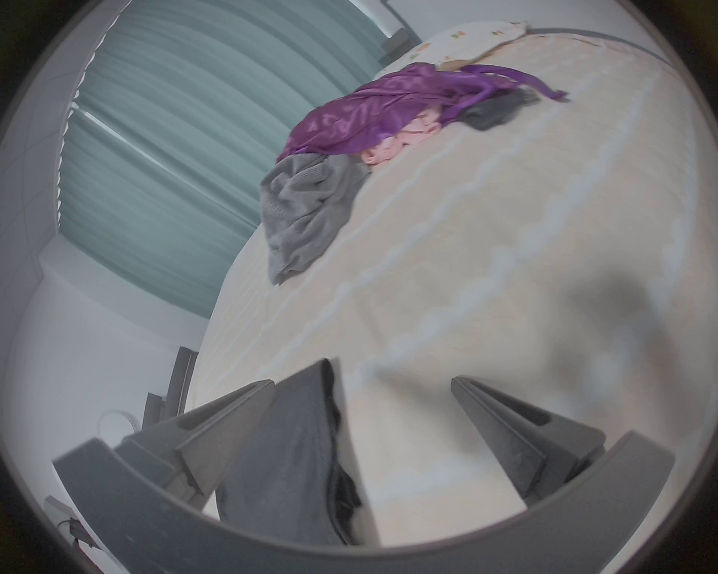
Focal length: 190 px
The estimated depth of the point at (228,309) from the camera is 0.620 metres.
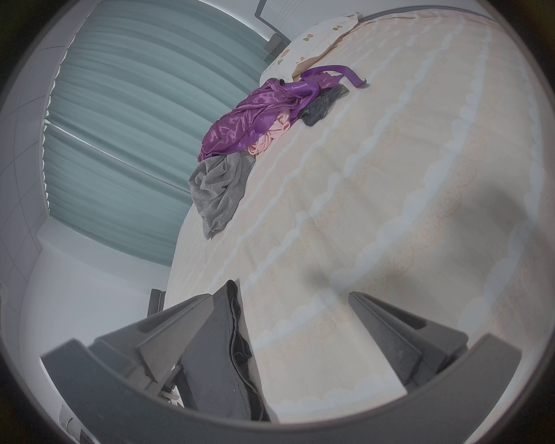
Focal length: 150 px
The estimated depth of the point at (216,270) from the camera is 0.294 metres.
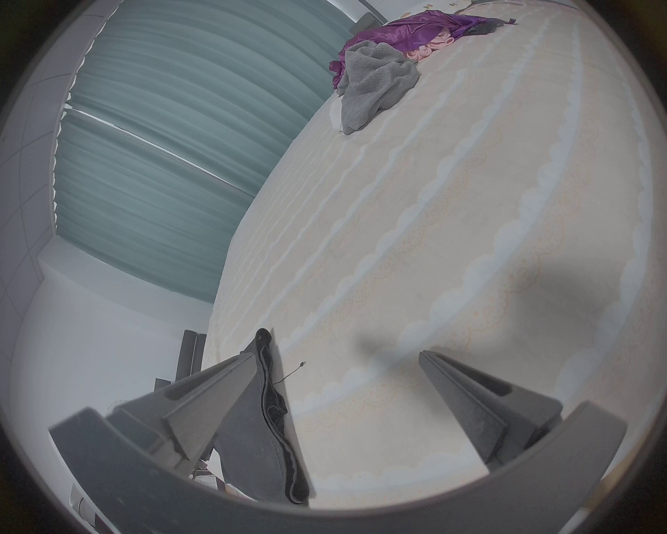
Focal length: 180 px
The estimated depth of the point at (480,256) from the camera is 0.088 metres.
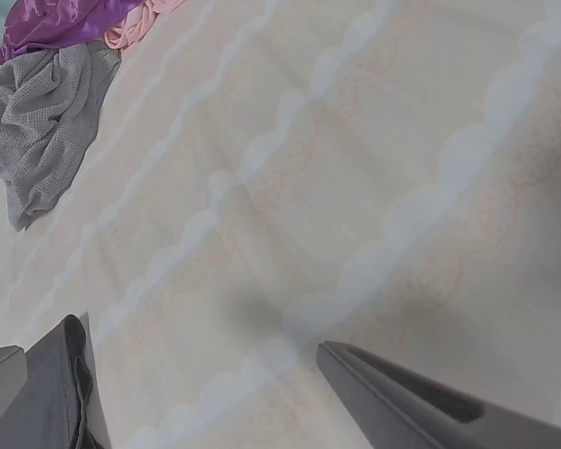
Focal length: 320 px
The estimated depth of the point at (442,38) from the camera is 0.125 metres.
